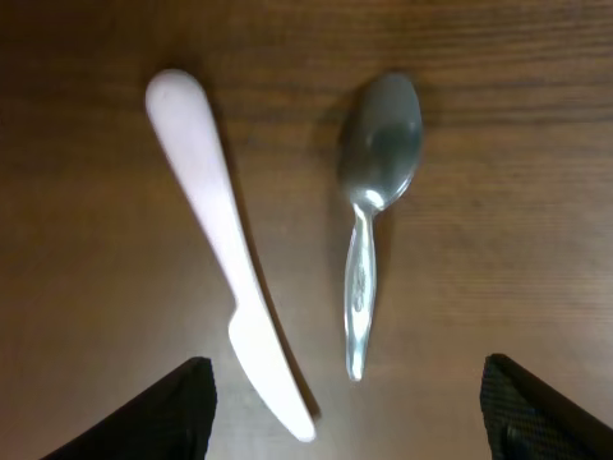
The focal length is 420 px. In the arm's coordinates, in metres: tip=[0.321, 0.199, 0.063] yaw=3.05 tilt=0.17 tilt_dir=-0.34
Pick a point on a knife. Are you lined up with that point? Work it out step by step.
Knife: pixel (178, 109)
Where the gripper would land: (381, 240)
Error right in the picture ≈ -0.076 m
Error up in the picture ≈ 0.049 m
Picture right, in the arm's axes = (cos(yaw), sin(yaw)) = (cos(3.05), sin(3.05)) = (-0.996, 0.091)
Picture up, in the arm's axes = (-sin(yaw), cos(yaw)) = (-0.091, -0.996)
Move = error right · picture right + error up · picture up = -0.076 · (-0.996, 0.091) + 0.049 · (-0.091, -0.996) = (0.071, -0.056) m
New position = tip + move = (0.321, 0.199) + (0.071, -0.056) = (0.392, 0.143) m
Length of the move = √(0.071² + (-0.056)²) = 0.090 m
Lined up (within 0.02 m)? 0.090 ≥ 0.02, so no
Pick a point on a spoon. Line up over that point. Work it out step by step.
Spoon: pixel (385, 133)
Where the gripper would land: (381, 240)
Error right in the picture ≈ 0.000 m
Error up in the picture ≈ 0.044 m
Picture right, in the arm's axes = (cos(yaw), sin(yaw)) = (cos(3.05), sin(3.05)) = (-0.996, 0.091)
Picture up, in the arm's axes = (-sin(yaw), cos(yaw)) = (-0.091, -0.996)
Move = error right · picture right + error up · picture up = 0.000 · (-0.996, 0.091) + 0.044 · (-0.091, -0.996) = (-0.004, -0.044) m
New position = tip + move = (0.321, 0.199) + (-0.004, -0.044) = (0.317, 0.155) m
Length of the move = √((-0.004)² + (-0.044)²) = 0.044 m
Already lined up (within 0.02 m)? 0.044 ≥ 0.02, so no
